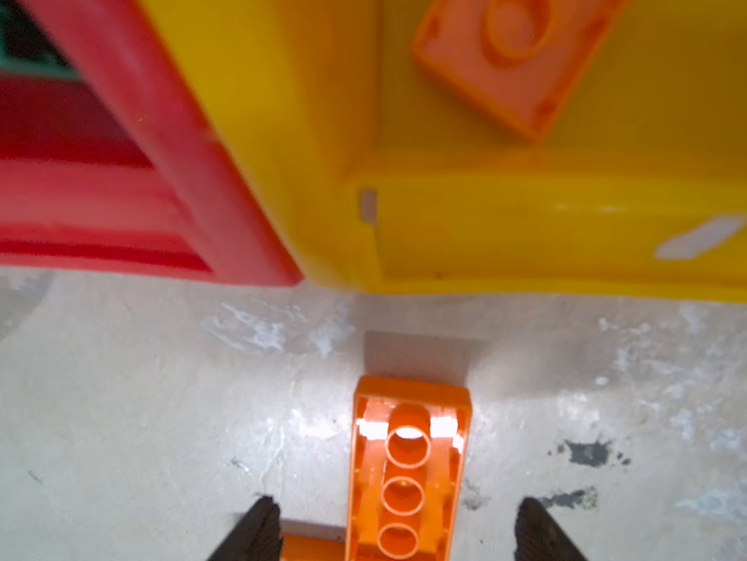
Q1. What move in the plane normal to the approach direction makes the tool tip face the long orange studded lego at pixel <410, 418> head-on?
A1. right by 0.5 centimeters, up by 1.3 centimeters

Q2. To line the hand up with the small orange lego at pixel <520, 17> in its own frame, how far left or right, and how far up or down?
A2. right by 2.6 centimeters, up by 9.9 centimeters

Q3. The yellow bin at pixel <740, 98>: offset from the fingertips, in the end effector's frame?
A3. right by 7.7 centimeters, up by 8.6 centimeters, forward by 3.5 centimeters

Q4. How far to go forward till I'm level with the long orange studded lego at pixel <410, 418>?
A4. approx. 2.1 centimeters

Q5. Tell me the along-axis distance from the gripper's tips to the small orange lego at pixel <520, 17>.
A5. approx. 3.3 centimeters

